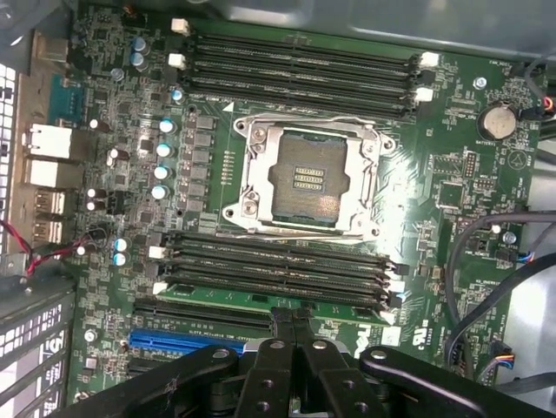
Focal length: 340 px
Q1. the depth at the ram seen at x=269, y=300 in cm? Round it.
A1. Measured from the camera, the ram seen at x=269, y=300 is 21 centimetres away.

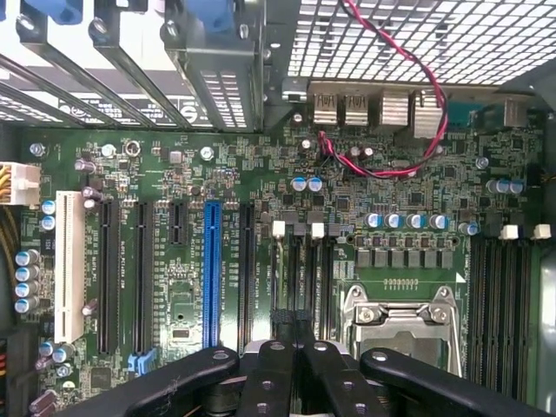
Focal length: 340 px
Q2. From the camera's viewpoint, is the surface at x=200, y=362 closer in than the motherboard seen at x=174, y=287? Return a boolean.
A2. True

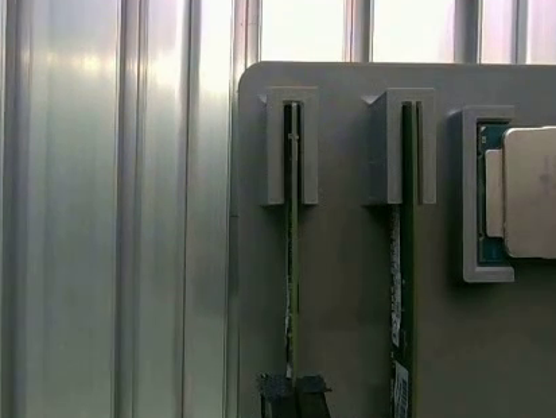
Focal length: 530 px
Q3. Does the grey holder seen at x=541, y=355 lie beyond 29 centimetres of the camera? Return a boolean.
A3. False

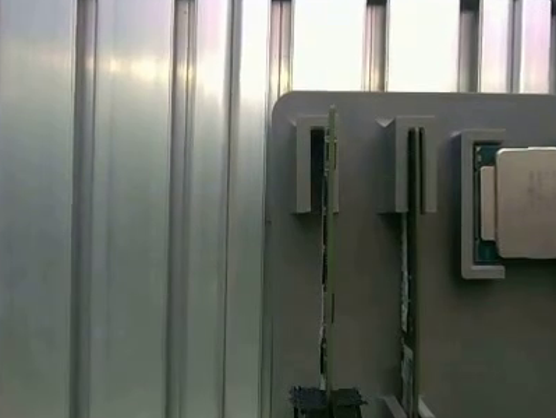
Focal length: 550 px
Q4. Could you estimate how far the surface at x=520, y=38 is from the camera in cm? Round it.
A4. The surface at x=520, y=38 has a depth from the camera of 23 centimetres.

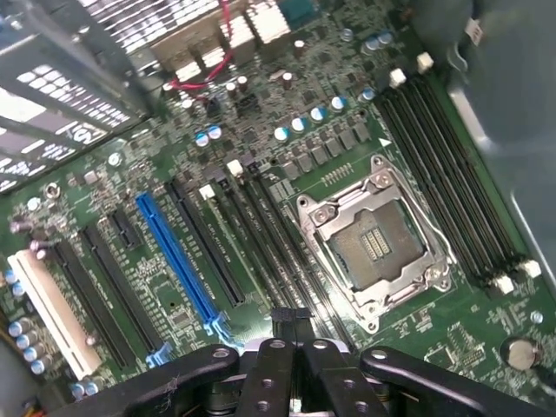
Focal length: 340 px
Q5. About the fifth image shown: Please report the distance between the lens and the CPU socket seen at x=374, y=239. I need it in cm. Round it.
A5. The camera is separated from the CPU socket seen at x=374, y=239 by 22 centimetres.

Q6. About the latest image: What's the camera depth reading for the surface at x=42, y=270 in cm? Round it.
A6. The scene depth at the surface at x=42, y=270 is 21 centimetres.

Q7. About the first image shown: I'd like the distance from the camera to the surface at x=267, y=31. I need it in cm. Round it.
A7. The estimated depth of the surface at x=267, y=31 from the camera is 21 centimetres.

